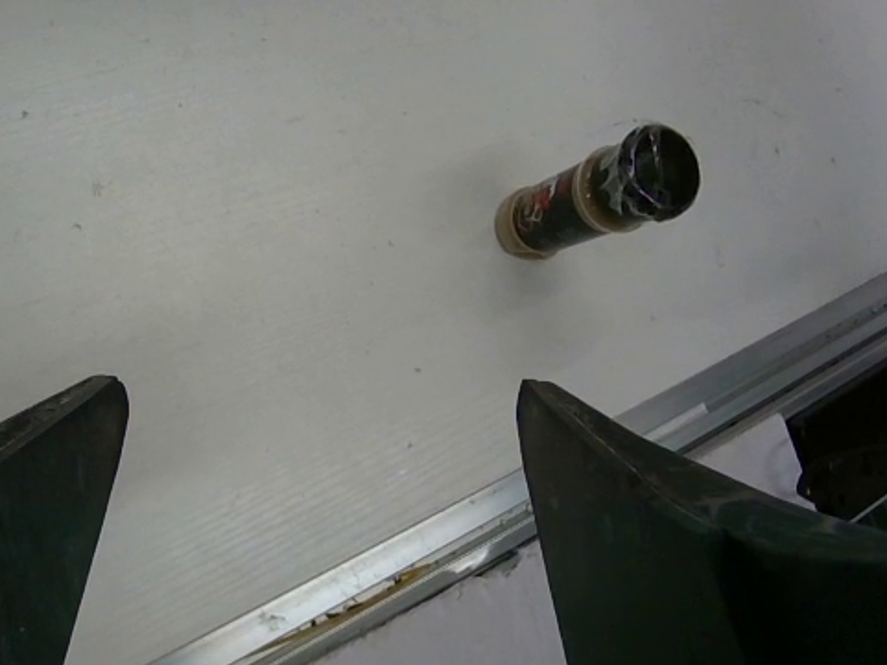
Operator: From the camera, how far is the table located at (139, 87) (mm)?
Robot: 339 millimetres
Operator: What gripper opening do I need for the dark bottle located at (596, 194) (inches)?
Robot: 1.4 inches
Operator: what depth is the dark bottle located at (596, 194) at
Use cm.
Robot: 31.7 centimetres
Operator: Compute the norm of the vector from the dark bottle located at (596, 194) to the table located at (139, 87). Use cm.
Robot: 21.5 centimetres
